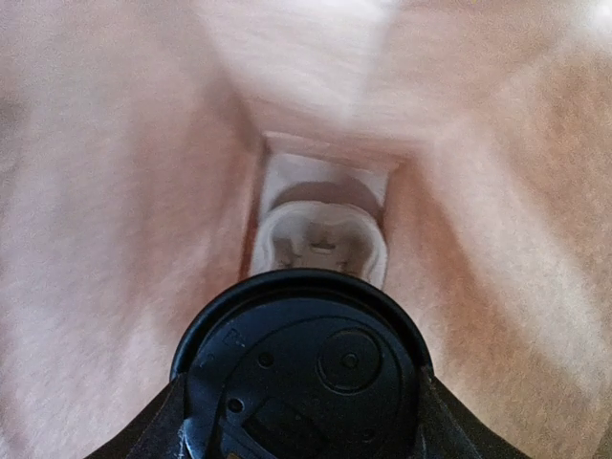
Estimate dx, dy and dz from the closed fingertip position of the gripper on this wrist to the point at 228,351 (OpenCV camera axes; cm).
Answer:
(-2.0, -1.9, -1.2)

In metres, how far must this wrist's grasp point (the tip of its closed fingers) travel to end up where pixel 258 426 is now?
0.021

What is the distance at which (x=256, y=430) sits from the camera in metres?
0.075

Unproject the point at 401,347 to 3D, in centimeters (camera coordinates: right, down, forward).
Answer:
(2.7, 3.2, 8.1)

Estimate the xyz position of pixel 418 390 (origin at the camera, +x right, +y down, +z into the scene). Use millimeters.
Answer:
(33, 44, 78)

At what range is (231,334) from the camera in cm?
8.2

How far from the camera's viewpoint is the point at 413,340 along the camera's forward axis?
0.087m

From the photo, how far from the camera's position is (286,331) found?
8.2 centimetres

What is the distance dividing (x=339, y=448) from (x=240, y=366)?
3.5 cm

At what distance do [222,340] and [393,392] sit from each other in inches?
1.91

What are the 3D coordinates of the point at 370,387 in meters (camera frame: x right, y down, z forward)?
(0.019, 0.042, 0.078)

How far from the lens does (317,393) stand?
78mm

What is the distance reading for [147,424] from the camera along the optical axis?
0.061 metres

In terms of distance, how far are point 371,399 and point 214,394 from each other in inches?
1.66

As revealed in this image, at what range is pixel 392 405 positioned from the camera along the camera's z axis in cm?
7.8

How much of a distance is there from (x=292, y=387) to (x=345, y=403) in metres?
0.015

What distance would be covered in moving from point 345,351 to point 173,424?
0.161ft

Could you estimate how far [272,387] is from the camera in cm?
7.9

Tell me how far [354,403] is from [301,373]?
16 millimetres

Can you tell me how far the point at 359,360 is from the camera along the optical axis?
8.0 centimetres
